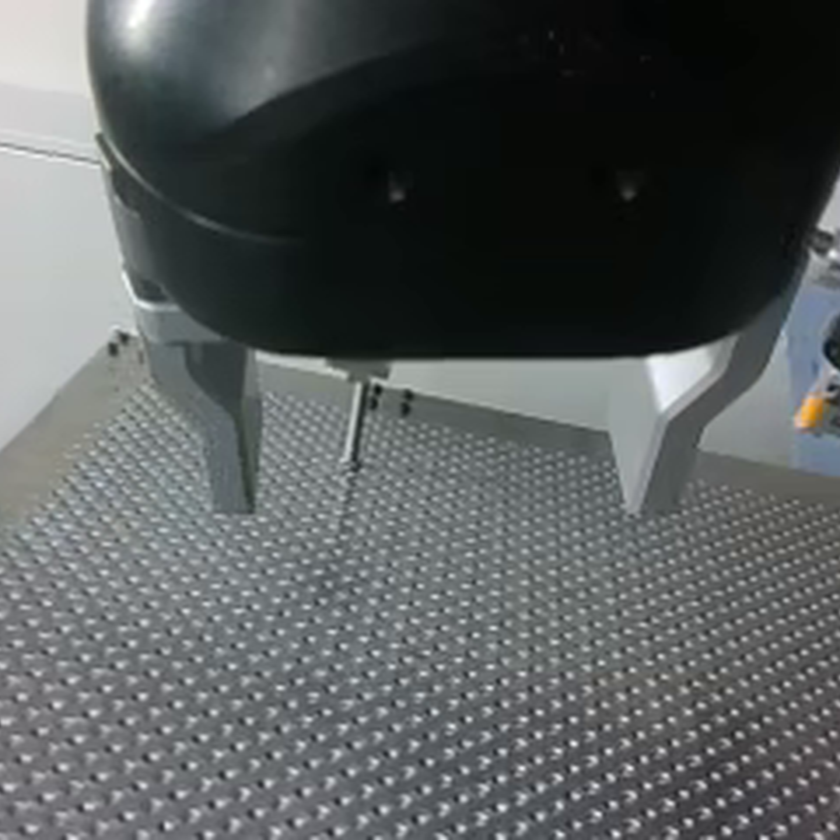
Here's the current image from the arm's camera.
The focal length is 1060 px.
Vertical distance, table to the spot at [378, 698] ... 0.000 m
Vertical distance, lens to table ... 0.435 m
